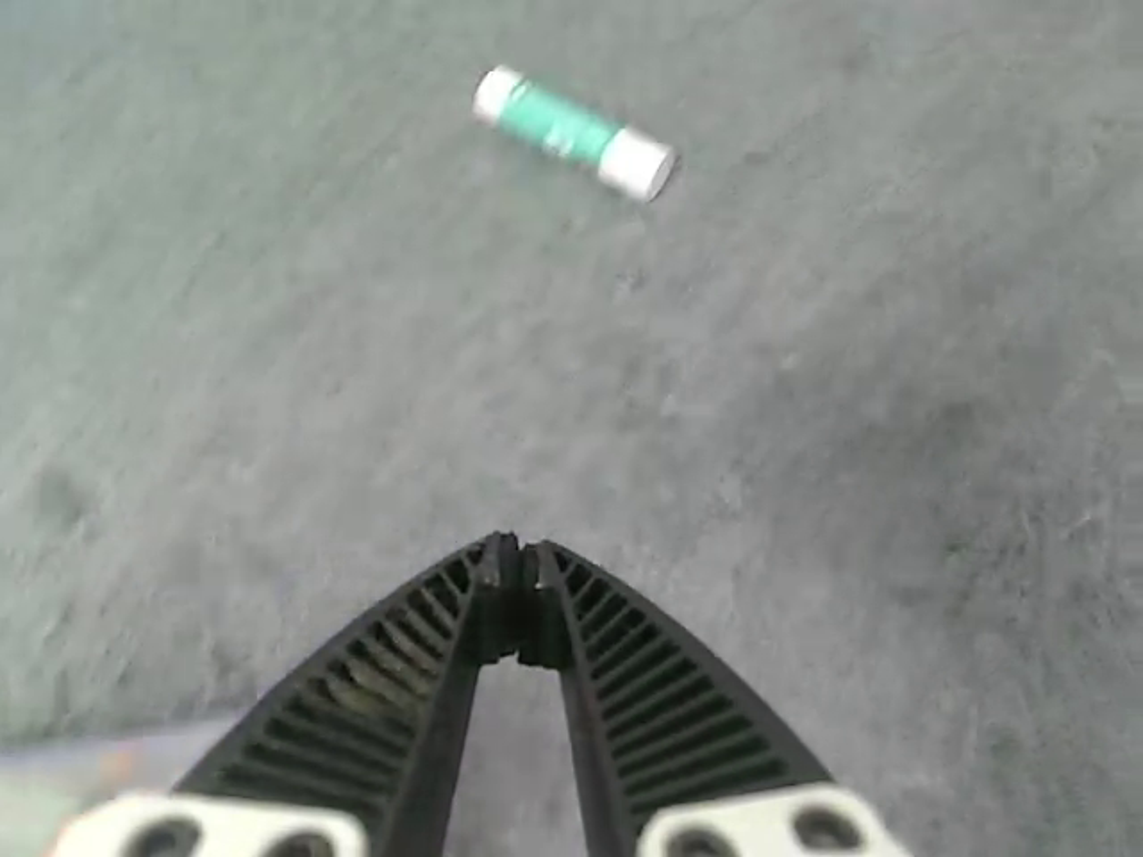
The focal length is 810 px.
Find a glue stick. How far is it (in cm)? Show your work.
Pixel: (575, 131)
Opposite edges: (479, 86), (666, 179)
Size in pixels = sqrt((666 - 479)^2 + (179 - 86)^2) = 209 px
True size: about 8.9 cm
Distance from the camera = focal length * true size / size in pixels = 810 * 8.9 / 209 = 34.5 cm
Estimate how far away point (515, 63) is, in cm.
34.8
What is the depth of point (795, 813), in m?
0.07
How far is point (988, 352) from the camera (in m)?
0.28
